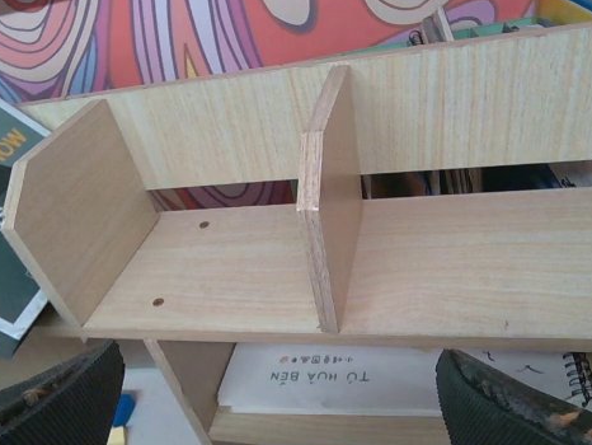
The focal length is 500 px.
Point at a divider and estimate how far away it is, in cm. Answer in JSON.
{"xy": [329, 187], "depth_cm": 26.9}
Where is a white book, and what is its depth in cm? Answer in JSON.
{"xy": [273, 378], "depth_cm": 43.3}
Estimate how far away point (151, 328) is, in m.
0.342
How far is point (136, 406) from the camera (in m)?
0.627
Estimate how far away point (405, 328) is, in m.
0.292
